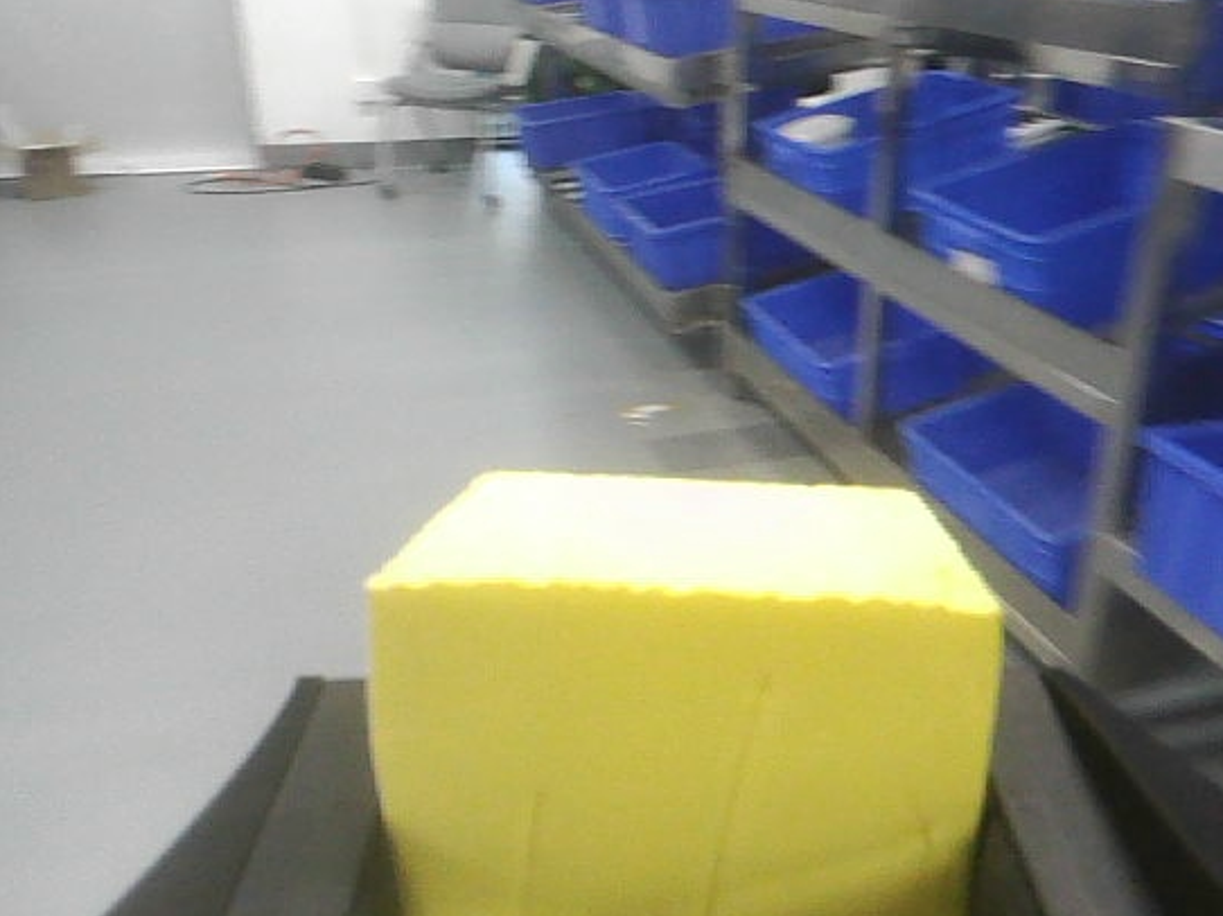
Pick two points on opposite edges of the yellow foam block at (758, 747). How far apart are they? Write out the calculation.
True span ≈ 4.9 cm
Endpoints: (373, 747), (989, 747)
Span in pixels = 989 - 373 = 616 px
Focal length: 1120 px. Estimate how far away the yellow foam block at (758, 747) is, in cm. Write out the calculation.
Depth = focal length · true span / span in pixels = 1120 · 4.9 / 616 = 8.9 cm
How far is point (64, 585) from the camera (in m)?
1.883
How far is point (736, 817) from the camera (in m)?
0.090
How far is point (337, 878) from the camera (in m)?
0.082
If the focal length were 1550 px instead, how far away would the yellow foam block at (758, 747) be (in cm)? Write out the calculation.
Depth = focal length · true span / span in pixels = 1550 · 4.9 / 616 = 12.3 cm
